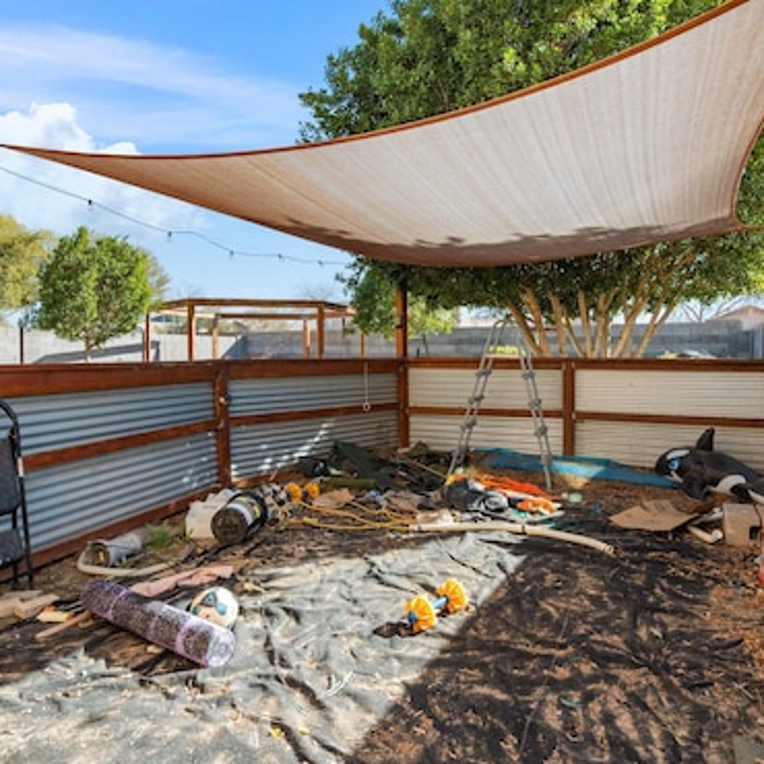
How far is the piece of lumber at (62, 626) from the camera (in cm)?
292.1
